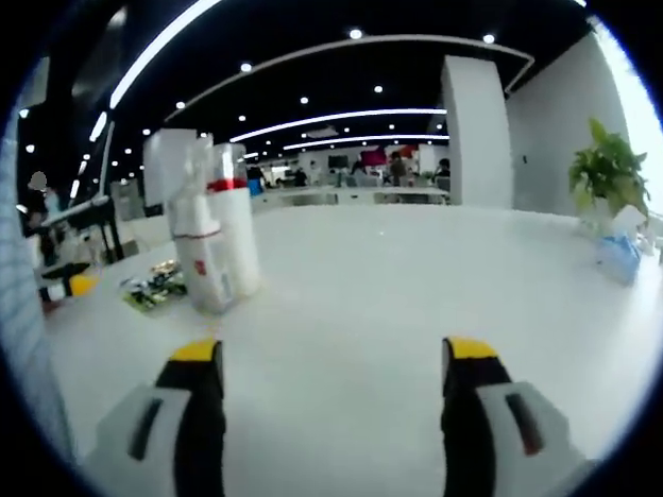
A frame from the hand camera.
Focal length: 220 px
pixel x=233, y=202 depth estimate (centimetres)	21.6
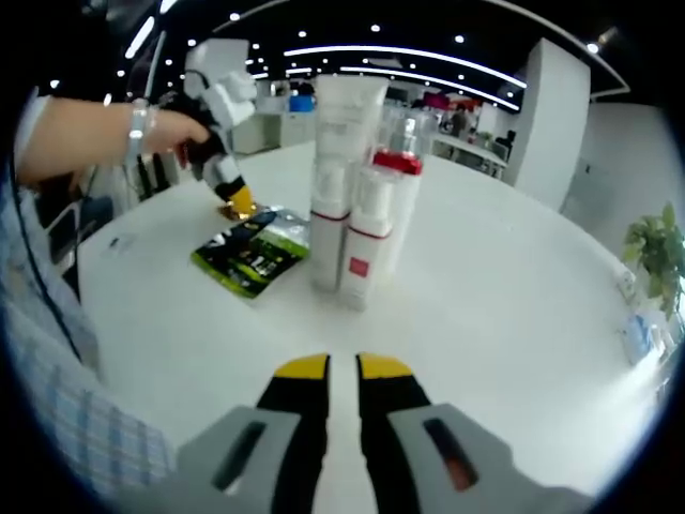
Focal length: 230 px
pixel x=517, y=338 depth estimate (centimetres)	17.9
